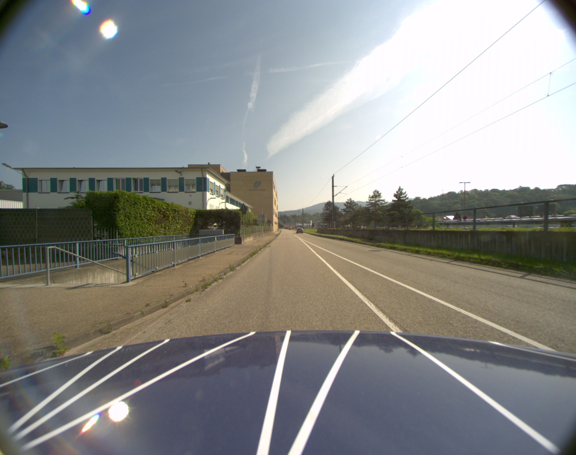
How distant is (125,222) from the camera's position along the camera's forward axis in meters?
10.2

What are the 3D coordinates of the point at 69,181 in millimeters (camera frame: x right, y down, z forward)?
(-24765, -5391, 22834)

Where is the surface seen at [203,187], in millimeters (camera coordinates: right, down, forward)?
(-9742, -4793, 22898)

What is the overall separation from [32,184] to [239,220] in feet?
82.6

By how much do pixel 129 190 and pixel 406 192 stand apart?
166 feet

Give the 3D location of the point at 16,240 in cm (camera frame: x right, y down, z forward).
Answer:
(-1295, 51, 959)

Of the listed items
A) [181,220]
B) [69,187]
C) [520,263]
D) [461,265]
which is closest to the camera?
[520,263]

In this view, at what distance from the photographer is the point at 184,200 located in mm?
23086

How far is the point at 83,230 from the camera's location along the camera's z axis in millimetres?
9690

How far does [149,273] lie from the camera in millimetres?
6314

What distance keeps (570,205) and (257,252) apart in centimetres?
1328

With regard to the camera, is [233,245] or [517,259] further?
[233,245]

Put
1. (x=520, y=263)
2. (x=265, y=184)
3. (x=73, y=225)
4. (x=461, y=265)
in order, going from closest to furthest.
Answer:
(x=520, y=263) < (x=461, y=265) < (x=73, y=225) < (x=265, y=184)

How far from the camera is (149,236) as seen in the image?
12208 mm

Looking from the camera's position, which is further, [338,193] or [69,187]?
[338,193]

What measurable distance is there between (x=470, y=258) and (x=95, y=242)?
16.7 m

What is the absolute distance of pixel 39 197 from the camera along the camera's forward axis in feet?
75.2

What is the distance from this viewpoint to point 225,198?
2995cm

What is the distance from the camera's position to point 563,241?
19.7 ft

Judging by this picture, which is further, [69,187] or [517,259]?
[69,187]

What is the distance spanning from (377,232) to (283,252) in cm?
880

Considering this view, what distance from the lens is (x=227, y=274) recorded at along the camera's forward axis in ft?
23.8

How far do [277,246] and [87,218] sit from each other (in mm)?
12700
